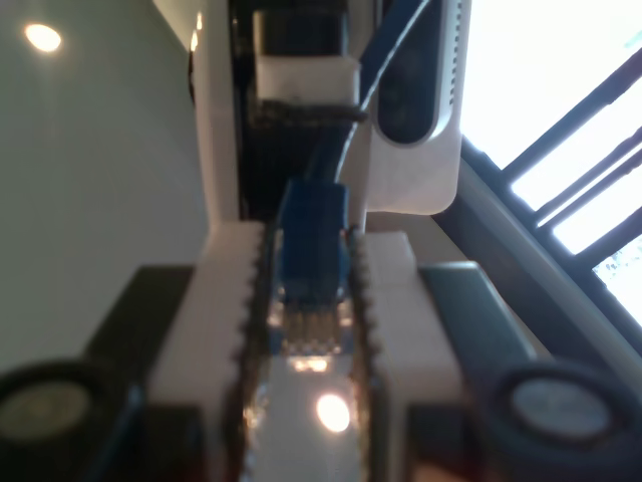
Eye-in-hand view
Q1. Looking at this photo, what's the depth of the spot at pixel (615, 18)?
A1. About 2.4 m.

Q2. Find the depth of the spot at pixel (68, 35).
A2. About 2.5 m.

Q3. Find the real distance, not the image one, between the spot at pixel (167, 161) and the spot at pixel (413, 399).
A3. About 2.6 m.

Q4. whats closer to the camera the spot at pixel (526, 215) or the spot at pixel (152, 417)
A4. The spot at pixel (152, 417).

Q5. What depth would a depth sensor at the camera report for the spot at pixel (167, 161)?
A5. About 2.6 m.

Q6. How far is the spot at pixel (615, 18) from the spot at pixel (152, 417)?
A6. About 2.7 m.

Q7. Quick check: how far is the spot at pixel (68, 35) from the spot at pixel (119, 464)?
A7. About 2.8 m.

